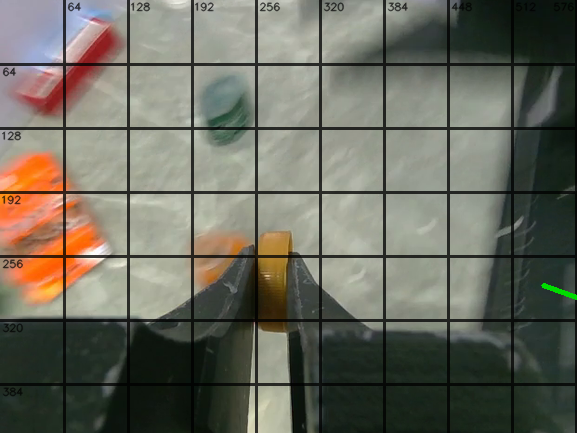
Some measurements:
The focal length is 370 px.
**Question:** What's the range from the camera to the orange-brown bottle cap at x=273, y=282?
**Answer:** 12.9 cm.

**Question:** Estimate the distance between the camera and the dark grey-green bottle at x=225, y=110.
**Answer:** 43.5 cm.

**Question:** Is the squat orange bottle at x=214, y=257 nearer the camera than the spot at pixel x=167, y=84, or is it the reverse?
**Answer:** The squat orange bottle at x=214, y=257.

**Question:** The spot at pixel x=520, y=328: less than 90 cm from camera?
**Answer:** Yes.

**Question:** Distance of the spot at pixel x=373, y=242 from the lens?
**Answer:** 43.7 cm.

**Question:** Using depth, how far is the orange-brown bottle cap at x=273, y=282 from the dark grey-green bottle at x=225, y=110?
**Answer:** 34.8 cm.

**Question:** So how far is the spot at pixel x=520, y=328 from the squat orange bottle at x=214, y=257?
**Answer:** 32.7 cm.

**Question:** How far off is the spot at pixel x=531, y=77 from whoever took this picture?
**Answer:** 52.7 cm.

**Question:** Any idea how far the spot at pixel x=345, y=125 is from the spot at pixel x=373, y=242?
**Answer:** 18.1 cm.

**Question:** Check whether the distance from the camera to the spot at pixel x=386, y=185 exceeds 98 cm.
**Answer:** No.

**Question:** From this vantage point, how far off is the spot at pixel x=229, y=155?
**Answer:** 51.2 cm.

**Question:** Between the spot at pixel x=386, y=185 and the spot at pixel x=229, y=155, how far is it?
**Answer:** 22.0 cm.

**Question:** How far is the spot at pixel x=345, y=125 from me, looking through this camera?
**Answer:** 51.8 cm.

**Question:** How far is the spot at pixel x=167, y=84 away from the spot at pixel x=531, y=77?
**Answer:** 55.5 cm.

